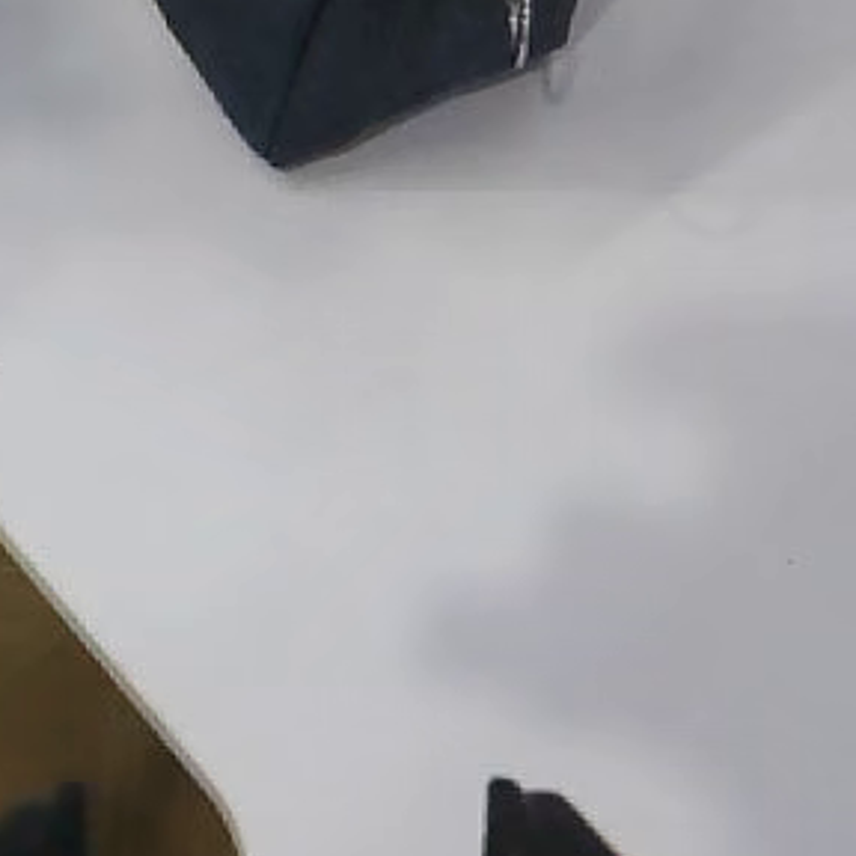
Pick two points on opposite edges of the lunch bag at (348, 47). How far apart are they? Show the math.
Physical size ≈ 13.3 cm
Edges: (182, 47), (563, 47)
Apparent size = 563 - 182 = 381 px
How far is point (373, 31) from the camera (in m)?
0.445
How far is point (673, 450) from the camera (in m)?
0.483
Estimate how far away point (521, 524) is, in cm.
46.7
